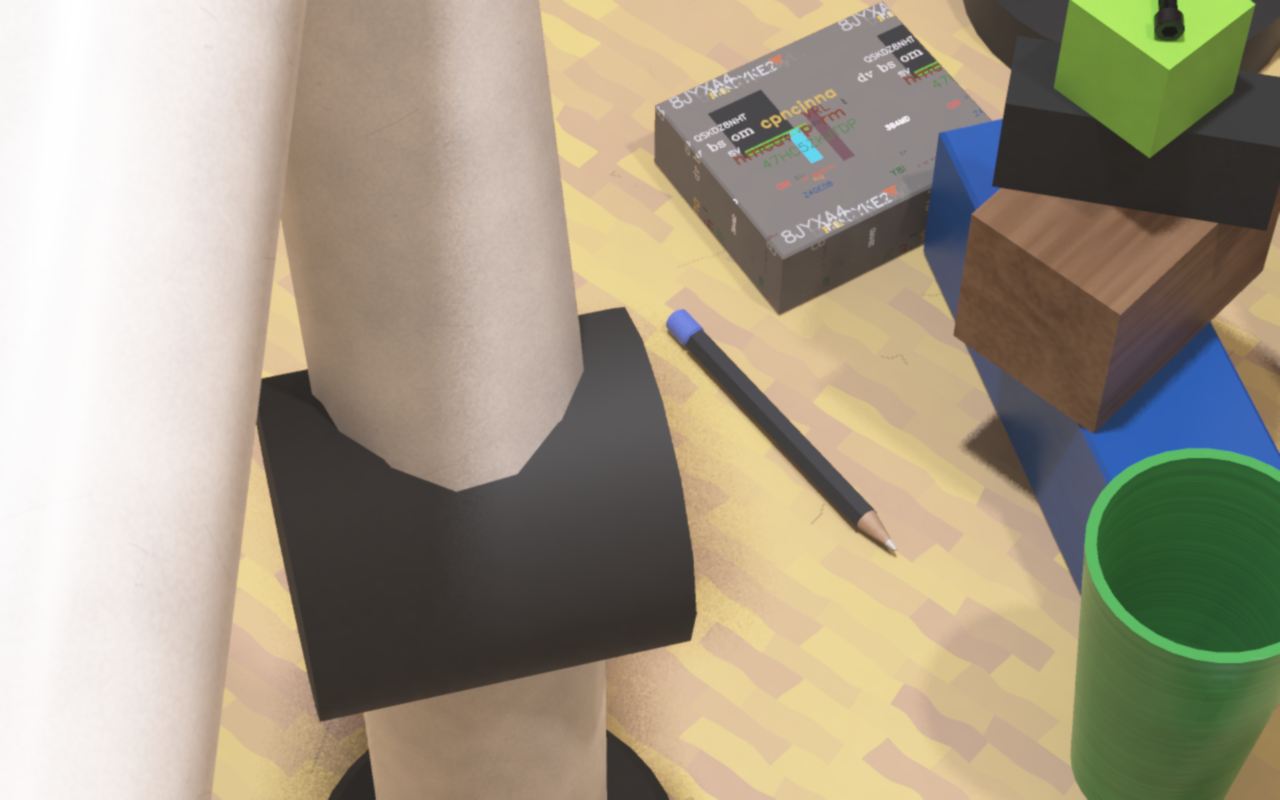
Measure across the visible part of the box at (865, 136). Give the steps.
Actual size ≈ 9.5 cm
Edge pixels: (700, 218), (962, 89)
Size in the image = √((962 - 700)² + (218 - 89)²) = 292 px
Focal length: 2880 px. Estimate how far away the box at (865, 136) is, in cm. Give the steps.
Distance from the camera = focal length × actual size / size in the image = 2880 × 9.5 / 292 = 93.7 cm
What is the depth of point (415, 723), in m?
0.656
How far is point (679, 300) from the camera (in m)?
0.918
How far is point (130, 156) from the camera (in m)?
0.395
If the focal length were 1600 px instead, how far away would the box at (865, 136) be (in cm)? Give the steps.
Distance from the camera = focal length × actual size / size in the image = 1600 × 9.5 / 292 = 52.1 cm
